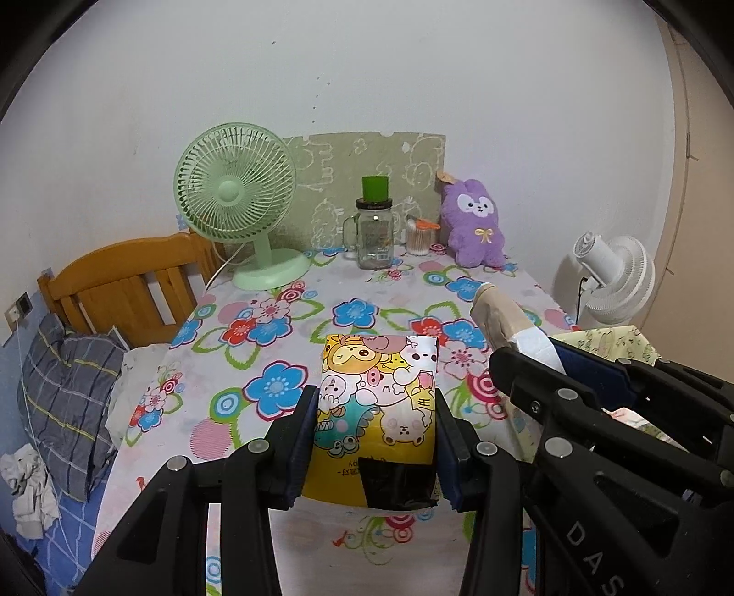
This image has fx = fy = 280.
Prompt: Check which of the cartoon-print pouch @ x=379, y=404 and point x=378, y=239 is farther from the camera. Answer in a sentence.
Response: Point x=378, y=239 is further away.

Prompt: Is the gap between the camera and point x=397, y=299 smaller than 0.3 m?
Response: no

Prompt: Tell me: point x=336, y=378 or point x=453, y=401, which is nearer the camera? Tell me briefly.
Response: Point x=336, y=378, I think.

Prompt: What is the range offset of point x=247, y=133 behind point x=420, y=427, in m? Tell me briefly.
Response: Around 0.236 m deeper.

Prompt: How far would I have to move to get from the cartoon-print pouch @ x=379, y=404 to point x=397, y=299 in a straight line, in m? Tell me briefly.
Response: Approximately 0.387 m.

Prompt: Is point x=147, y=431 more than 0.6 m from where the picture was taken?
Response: no

